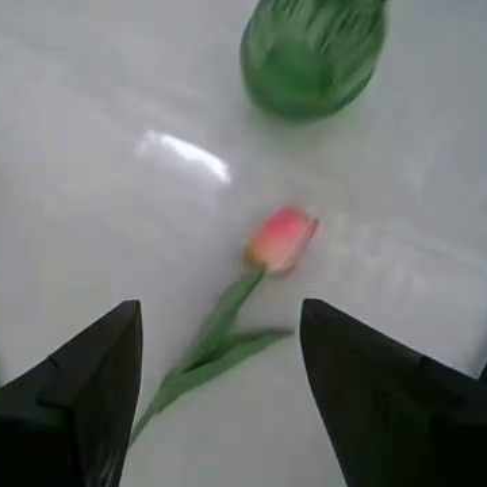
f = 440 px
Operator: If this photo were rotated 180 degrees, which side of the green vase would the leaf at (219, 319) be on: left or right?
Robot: right
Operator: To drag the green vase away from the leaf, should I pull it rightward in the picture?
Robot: yes
